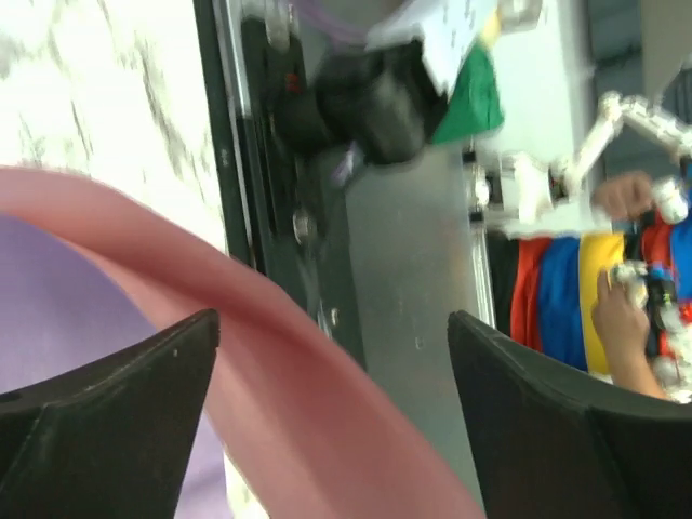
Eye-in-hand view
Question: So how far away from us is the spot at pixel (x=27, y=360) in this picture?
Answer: I'd estimate 9in.

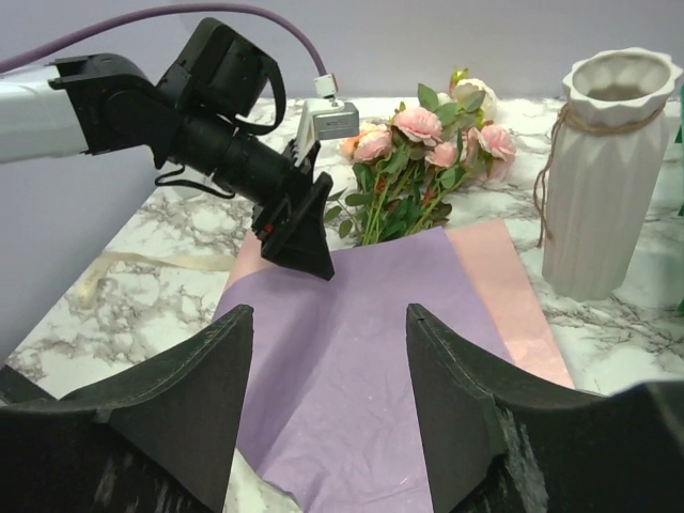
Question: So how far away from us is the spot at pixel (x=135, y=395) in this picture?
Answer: I'd estimate 3in.

